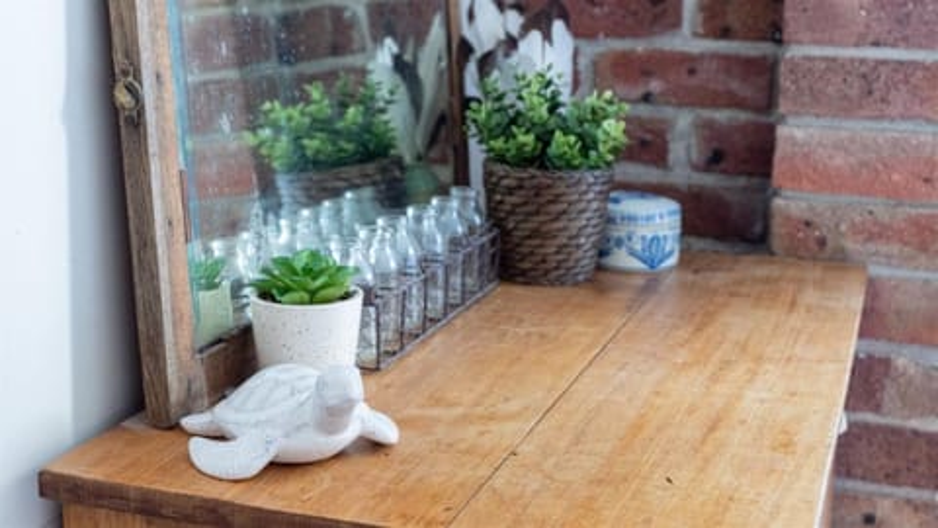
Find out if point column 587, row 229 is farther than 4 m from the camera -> no
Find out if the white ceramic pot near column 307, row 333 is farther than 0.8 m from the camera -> yes
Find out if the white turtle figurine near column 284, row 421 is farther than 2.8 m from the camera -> no
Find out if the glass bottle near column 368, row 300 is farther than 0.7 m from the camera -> yes
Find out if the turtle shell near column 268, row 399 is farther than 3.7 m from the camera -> no
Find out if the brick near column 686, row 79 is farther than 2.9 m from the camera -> no
